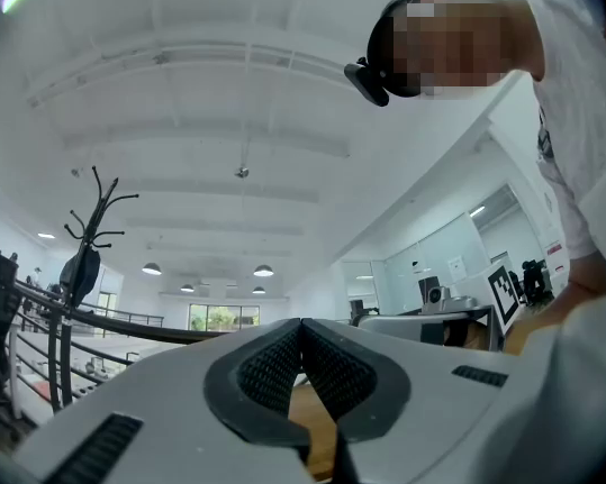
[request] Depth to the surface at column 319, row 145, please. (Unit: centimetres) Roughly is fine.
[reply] 276 cm
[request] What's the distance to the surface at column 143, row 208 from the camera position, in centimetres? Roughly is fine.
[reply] 342 cm
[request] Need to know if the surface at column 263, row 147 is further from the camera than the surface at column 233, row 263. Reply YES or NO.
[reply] NO
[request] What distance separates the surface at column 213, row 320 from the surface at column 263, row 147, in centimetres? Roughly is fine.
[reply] 604 cm
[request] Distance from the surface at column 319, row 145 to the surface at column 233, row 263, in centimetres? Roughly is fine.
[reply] 473 cm
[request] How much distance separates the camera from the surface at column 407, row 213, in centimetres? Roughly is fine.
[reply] 341 cm
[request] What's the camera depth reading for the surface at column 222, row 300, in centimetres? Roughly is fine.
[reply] 594 cm
